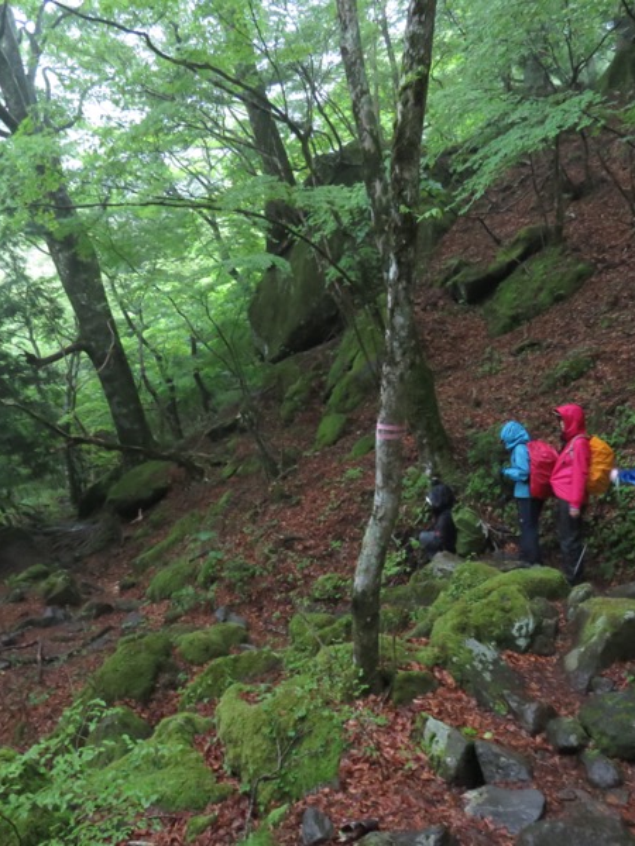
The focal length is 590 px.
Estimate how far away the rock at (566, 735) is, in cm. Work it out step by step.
Edges: (545, 735), (587, 735)
Real size ≈ 27.4 cm
Size in pixels = 587 − 545 = 42 px
Depth = focal length × real size ÷ size in pixels = 590 × 27.4 ÷ 42 = 384.9 cm
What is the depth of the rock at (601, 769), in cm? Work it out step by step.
Edges: (583, 769), (619, 769)
Real size ≈ 22.1 cm
Size in pixels = 619 − 583 = 36 px
Depth = focal length × real size ÷ size in pixels = 590 × 22.1 ÷ 36 = 362.2 cm
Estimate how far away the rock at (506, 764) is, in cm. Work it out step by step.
Edges: (478, 764), (528, 764)
Real size ≈ 30.2 cm
Size in pixels = 528 − 478 = 50 px
Depth = focal length × real size ÷ size in pixels = 590 × 30.2 ÷ 50 = 356.4 cm
